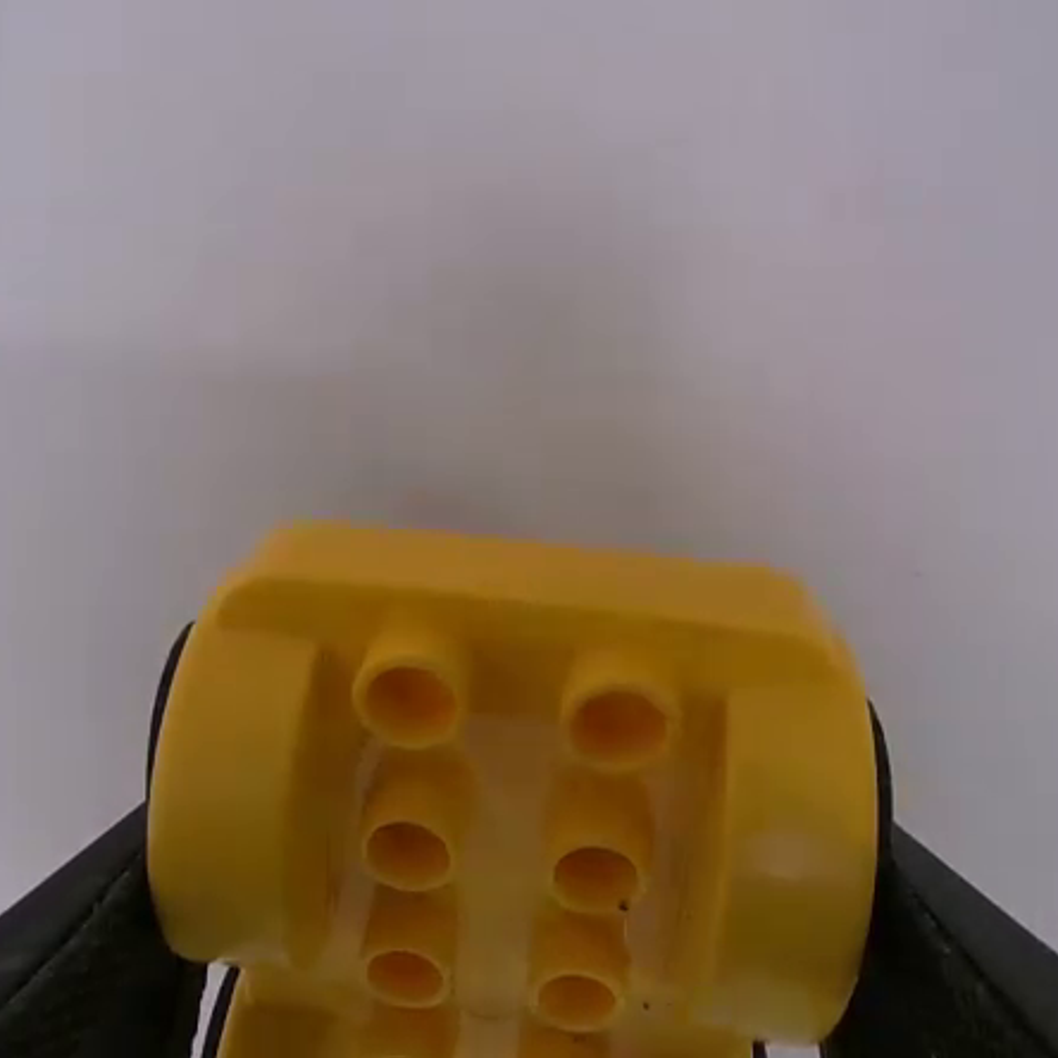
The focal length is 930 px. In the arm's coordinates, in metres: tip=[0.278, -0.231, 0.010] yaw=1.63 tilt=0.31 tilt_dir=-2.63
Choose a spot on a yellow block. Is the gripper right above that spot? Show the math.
Yellow block: pixel (511, 756)
Where the gripper would land: (489, 837)
Offset right in the image ≈ 0.005 m
Offset up in the image ≈ 0.018 m
Image right, in the arm's axes = (cos(yaw), sin(yaw)) = (cos(1.63), sin(1.63)) = (-0.059, 0.998)
Image up, in the arm's axes = (-sin(yaw), cos(yaw)) = (-0.998, -0.059)
Move = offset right · image right + offset up · image up = 0.005 · (-0.059, 0.998) + 0.018 · (-0.998, -0.059) = (-0.018, 0.004) m
New position = tip + move = (0.278, -0.231) + (-0.018, 0.004) = (0.260, -0.227) m
Length of the move = √((-0.018)² + 0.004²) = 0.018 m
Lined up (within 0.02 m)? 0.018 < 0.02, so yes
